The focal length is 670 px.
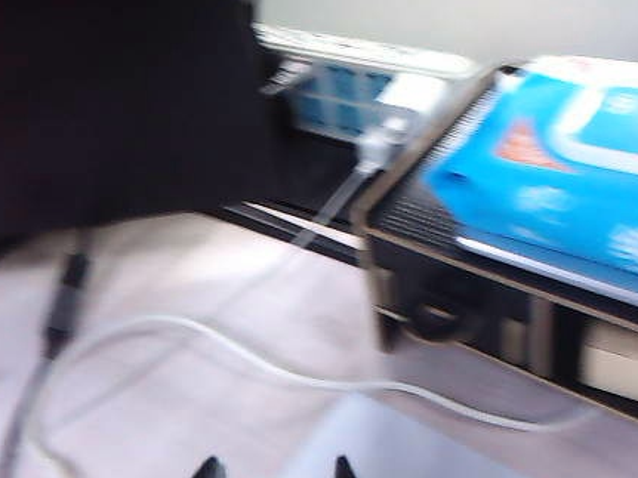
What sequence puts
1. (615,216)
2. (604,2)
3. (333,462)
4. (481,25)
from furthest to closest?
(481,25)
(604,2)
(333,462)
(615,216)

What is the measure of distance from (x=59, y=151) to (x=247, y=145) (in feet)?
0.431

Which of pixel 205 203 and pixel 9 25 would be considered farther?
pixel 205 203

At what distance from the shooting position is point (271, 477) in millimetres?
394

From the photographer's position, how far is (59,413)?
455 mm

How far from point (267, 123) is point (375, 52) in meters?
0.162

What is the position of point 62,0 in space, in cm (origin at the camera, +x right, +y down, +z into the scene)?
(-15.4, -14.3, 40.6)

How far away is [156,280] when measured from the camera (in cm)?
54.1

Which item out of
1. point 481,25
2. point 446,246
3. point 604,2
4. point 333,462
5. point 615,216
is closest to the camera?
point 615,216

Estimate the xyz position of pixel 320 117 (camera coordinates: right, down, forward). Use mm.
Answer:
(1, -118, 646)

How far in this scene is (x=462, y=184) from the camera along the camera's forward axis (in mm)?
336

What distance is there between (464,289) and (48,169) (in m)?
0.312

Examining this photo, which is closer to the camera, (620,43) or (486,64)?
(620,43)

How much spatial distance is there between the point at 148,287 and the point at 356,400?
0.664 feet

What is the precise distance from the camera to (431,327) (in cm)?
36.4

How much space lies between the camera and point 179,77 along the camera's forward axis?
1.450ft

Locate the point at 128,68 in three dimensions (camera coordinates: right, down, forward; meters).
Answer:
(-0.123, -0.110, 0.437)

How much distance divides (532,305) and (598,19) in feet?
0.777

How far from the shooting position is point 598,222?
29.2cm

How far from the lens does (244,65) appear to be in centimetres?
43.7

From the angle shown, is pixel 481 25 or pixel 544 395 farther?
pixel 481 25

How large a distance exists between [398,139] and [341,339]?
0.172 meters

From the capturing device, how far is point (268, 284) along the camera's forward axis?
517 millimetres
